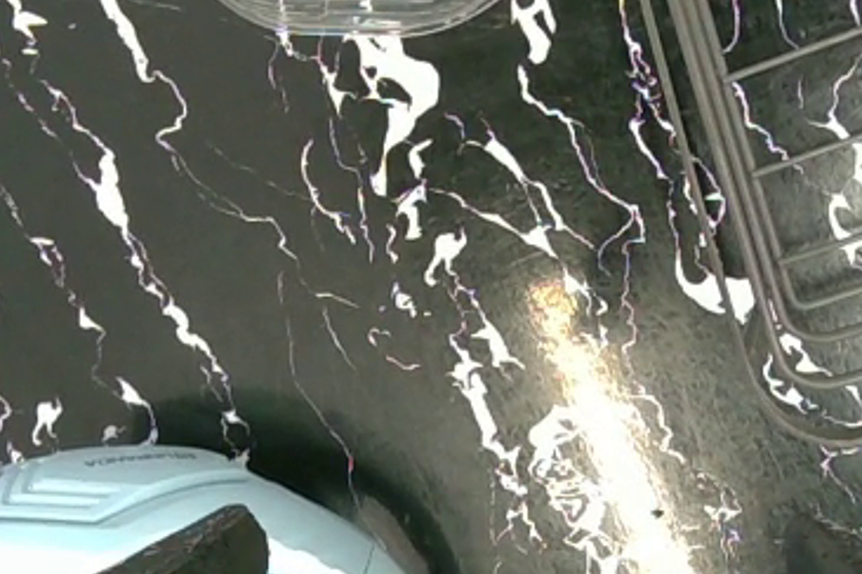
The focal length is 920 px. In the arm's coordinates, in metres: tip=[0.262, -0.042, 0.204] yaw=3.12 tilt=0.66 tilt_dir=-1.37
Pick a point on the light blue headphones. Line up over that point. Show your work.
Light blue headphones: at (31, 528)
Where the gripper would land: (625, 348)
Gap right in the image ≈ -0.182 m
Gap up in the image ≈ -0.053 m
Image right, in the arm's axes = (cos(yaw), sin(yaw)) = (cos(3.12), sin(3.12)) = (-1.000, 0.022)
Image up, in the arm's axes = (-sin(yaw), cos(yaw)) = (-0.022, -1.000)
Move = gap right * image right + gap up * image up = -0.182 * (-1.000, 0.022) + (-0.053) * (-0.022, -1.000) = (0.183, 0.049) m
New position = tip + move = (0.262, -0.042) + (0.183, 0.049) = (0.445, 0.007) m
Length of the move = sqrt(0.183^2 + 0.049^2) = 0.189 m
Lined up before the move (within 0.02 m)? 0.189 >= 0.02, so no
